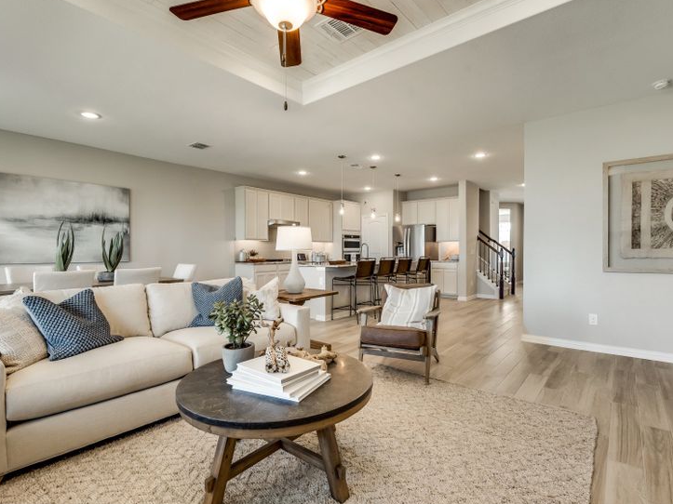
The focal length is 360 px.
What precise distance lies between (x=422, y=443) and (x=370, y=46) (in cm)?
295

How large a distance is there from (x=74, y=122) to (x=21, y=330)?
317 centimetres

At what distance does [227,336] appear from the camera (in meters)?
1.92

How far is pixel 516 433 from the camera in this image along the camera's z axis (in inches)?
85.3

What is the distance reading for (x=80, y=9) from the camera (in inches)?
89.1

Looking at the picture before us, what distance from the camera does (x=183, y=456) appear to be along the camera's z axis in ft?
6.60

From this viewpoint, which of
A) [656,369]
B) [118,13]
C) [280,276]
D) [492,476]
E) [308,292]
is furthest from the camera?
[280,276]

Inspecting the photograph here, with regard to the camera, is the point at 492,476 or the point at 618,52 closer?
the point at 492,476

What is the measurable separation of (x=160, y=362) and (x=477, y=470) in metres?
1.96

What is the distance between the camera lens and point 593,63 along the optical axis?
2766 mm

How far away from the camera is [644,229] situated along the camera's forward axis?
349 cm

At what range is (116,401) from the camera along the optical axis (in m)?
2.17

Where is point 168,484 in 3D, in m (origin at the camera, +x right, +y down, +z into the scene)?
(-0.80, 1.12, 1.78)

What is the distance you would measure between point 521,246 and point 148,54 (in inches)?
468

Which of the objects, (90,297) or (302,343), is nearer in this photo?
(90,297)

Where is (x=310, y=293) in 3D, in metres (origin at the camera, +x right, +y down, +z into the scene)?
(-0.31, 0.50, 4.41)

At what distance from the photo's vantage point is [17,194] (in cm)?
468

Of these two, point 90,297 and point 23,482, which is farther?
point 90,297

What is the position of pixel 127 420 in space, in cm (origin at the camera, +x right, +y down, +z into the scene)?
(-124, 100, 220)

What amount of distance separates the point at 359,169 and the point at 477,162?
2.13m

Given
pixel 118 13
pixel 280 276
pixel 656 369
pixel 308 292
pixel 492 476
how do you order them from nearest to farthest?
1. pixel 492 476
2. pixel 118 13
3. pixel 656 369
4. pixel 308 292
5. pixel 280 276

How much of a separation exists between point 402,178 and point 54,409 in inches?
267

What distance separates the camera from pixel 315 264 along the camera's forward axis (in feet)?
20.2
